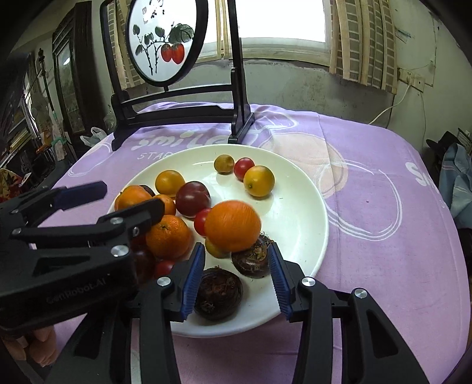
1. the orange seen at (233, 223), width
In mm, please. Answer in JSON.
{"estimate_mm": 45}
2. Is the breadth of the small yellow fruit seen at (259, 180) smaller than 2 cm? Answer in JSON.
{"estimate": false}
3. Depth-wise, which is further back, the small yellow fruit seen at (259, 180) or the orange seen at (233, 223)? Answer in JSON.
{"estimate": "small yellow fruit"}
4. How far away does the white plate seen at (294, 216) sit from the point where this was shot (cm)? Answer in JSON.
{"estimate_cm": 19.8}
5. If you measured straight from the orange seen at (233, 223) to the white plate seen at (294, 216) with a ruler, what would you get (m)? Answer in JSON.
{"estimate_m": 0.094}
